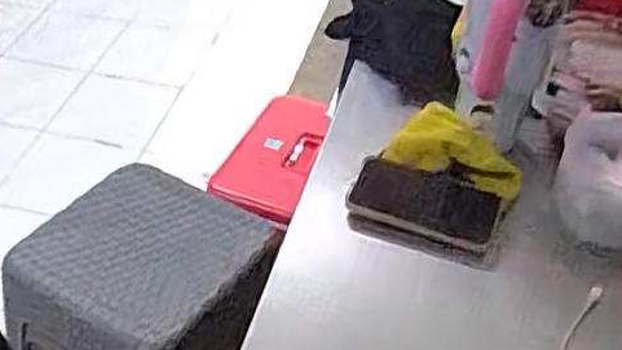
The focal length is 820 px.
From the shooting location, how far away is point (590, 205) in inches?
32.83

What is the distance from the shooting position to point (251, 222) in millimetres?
1147

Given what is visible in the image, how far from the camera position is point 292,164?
65.35 inches

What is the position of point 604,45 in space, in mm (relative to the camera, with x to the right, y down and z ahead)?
(349, -154, 995)

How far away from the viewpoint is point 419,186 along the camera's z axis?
84.7 centimetres

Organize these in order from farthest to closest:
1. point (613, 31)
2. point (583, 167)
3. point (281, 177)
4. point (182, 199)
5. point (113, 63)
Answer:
point (113, 63)
point (281, 177)
point (182, 199)
point (613, 31)
point (583, 167)

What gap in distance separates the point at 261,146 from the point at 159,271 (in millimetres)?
692

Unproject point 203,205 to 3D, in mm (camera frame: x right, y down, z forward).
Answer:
(-152, 44, 1159)

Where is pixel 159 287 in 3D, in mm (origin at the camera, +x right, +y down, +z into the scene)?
(-196, 146, 1057)

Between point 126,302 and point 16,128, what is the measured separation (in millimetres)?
1561

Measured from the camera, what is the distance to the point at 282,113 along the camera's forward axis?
1.77m

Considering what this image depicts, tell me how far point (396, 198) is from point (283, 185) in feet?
2.71

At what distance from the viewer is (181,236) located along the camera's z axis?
111.4cm

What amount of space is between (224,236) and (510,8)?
51.0 centimetres

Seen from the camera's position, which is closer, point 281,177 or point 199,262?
point 199,262

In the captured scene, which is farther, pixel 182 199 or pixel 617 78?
pixel 182 199

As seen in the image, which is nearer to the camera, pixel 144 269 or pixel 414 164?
pixel 414 164

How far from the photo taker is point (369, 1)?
1089 millimetres

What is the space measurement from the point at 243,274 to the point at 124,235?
0.583ft

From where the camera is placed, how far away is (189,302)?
3.439 ft

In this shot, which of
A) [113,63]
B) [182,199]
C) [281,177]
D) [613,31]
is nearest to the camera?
[613,31]

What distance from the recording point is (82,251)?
1.08 meters

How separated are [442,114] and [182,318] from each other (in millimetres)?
414
